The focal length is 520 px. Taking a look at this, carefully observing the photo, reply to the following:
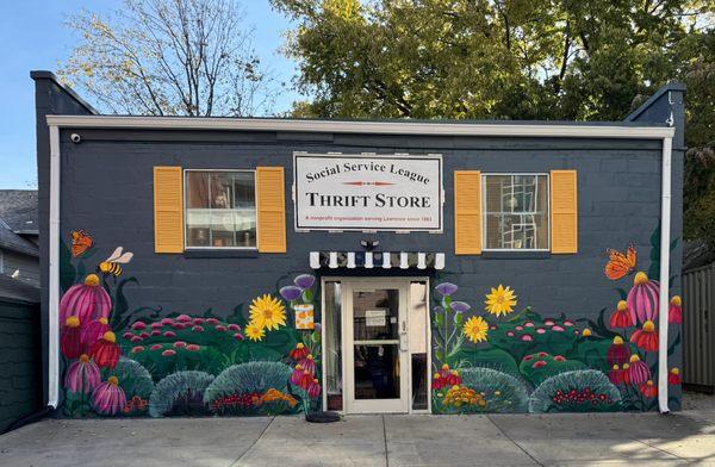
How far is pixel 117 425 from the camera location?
6.94 meters

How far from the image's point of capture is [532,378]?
7.57m

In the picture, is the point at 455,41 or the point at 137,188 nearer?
the point at 137,188

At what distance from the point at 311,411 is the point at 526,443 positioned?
2.94 m

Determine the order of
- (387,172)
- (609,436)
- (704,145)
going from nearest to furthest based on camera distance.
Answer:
(609,436) < (387,172) < (704,145)

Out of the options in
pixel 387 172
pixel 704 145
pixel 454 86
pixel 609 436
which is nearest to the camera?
pixel 609 436

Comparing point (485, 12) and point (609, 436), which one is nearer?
point (609, 436)

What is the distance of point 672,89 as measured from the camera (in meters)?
7.66

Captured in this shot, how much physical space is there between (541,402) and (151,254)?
6032mm

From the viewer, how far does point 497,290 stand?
7.62 metres

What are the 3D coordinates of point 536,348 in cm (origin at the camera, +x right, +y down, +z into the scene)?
(263, 168, 758)

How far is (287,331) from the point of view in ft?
24.4

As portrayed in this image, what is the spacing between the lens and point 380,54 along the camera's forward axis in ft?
48.8

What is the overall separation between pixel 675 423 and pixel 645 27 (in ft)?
38.8

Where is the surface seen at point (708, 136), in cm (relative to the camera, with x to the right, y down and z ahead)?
(703, -195, 1037)

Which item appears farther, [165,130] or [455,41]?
[455,41]

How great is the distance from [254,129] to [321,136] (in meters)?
0.97

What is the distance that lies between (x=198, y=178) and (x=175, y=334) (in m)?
2.26

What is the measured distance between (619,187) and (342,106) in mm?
9706

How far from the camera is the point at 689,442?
6195mm

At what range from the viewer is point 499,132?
7629mm

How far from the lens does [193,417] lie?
288 inches

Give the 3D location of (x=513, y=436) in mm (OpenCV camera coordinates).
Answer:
(1932, 2524, 6430)
